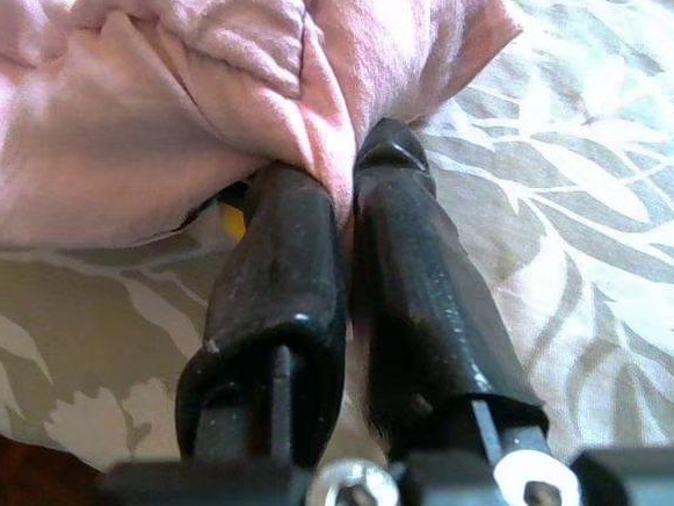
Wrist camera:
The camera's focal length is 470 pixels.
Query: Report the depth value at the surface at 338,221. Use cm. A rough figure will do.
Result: around 7 cm
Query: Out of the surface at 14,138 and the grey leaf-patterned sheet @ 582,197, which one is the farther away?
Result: the grey leaf-patterned sheet @ 582,197
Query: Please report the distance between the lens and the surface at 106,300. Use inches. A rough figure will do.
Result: around 6 in
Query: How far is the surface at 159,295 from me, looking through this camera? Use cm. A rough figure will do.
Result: around 14 cm
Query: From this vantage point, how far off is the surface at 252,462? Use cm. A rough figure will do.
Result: around 6 cm
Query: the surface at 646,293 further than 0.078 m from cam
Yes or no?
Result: yes
